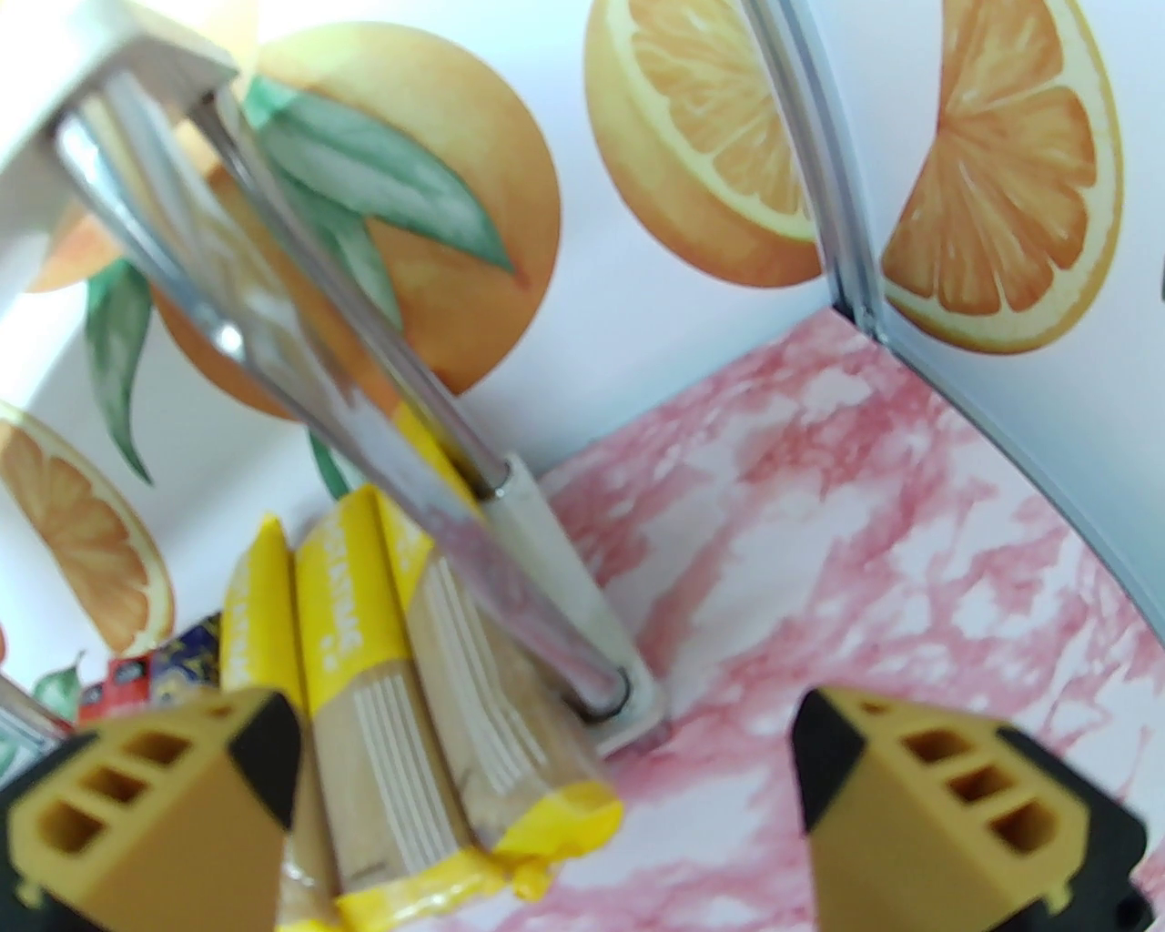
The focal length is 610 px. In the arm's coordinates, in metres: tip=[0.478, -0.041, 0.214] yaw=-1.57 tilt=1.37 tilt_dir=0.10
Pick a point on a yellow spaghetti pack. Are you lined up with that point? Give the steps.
Yellow spaghetti pack: at (410, 859)
Where the gripper would land if it went straight down: (750, 864)
Offset right in the image ≈ -0.118 m
Offset up in the image ≈ 0.003 m
Image right, in the arm's axes = (cos(yaw), sin(yaw)) = (cos(-1.57), sin(-1.57)) = (0.001, -1.000)
Image up, in the arm's axes = (-sin(yaw), cos(yaw)) = (1.000, 0.001)
Move = offset right × image right + offset up × image up = -0.118 × (0.001, -1.000) + 0.003 × (1.000, 0.001) = (0.003, 0.118) m
New position = tip + move = (0.478, -0.041) + (0.003, 0.118) = (0.481, 0.077) m
Length of the move = √(0.003² + 0.118²) = 0.118 m
Lined up (within 0.02 m)? 0.118 ≥ 0.02, so no
